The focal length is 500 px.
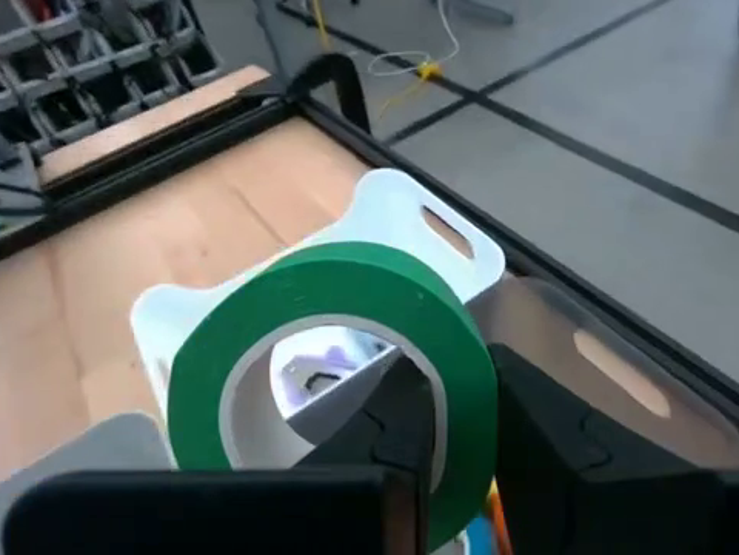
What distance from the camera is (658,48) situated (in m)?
2.234

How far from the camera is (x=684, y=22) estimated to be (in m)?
2.356

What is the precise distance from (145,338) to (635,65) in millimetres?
2521

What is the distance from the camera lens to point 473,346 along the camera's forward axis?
84mm

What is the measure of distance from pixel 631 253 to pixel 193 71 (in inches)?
70.69

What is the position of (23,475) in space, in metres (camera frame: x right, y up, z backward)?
(-0.161, -0.093, -0.242)

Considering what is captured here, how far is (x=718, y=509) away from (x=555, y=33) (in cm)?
292.7

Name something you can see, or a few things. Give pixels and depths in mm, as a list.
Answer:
- green tape roll (328, 347): 344 mm

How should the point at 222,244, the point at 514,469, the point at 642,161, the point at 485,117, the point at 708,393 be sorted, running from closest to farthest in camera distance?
the point at 514,469
the point at 708,393
the point at 222,244
the point at 642,161
the point at 485,117

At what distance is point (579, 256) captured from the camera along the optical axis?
4.897 ft

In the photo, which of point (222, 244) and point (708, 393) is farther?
point (222, 244)

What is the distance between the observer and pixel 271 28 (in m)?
2.356

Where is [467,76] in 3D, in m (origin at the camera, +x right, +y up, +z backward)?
(0.475, 0.969, -2.359)

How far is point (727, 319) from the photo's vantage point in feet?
4.087

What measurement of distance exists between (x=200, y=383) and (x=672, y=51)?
2.762m

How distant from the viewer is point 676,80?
2024 millimetres

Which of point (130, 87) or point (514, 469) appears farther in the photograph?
point (130, 87)

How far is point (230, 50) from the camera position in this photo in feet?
9.345
